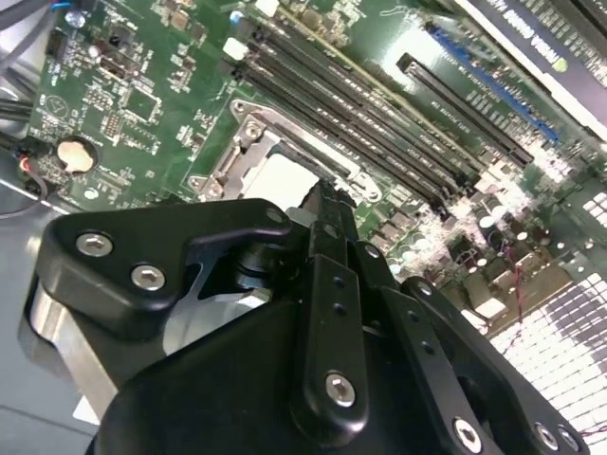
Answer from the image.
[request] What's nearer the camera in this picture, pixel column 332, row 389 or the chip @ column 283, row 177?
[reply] The nearer one is pixel column 332, row 389.
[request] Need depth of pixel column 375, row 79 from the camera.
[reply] Its depth is about 18.9 centimetres.
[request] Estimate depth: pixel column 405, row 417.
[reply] 7.1 centimetres from the camera.
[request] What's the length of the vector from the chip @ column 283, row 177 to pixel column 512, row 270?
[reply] My estimate is 15.9 centimetres.
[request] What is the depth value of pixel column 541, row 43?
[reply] Its depth is about 11.7 centimetres.
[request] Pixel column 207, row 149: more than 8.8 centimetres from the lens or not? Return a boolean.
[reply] True
